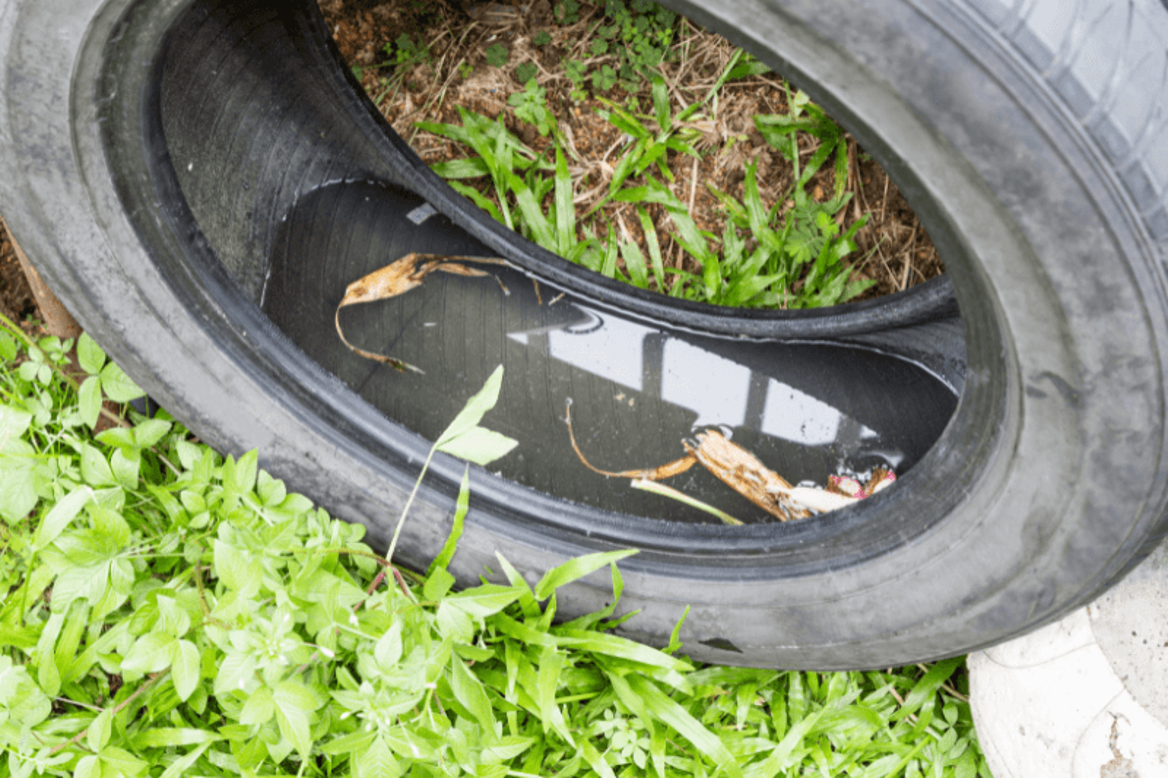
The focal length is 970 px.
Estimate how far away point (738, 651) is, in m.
0.44
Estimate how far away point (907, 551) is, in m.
0.39
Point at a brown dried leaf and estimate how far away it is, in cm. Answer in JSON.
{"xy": [402, 285], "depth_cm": 55.9}
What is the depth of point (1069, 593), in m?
0.36
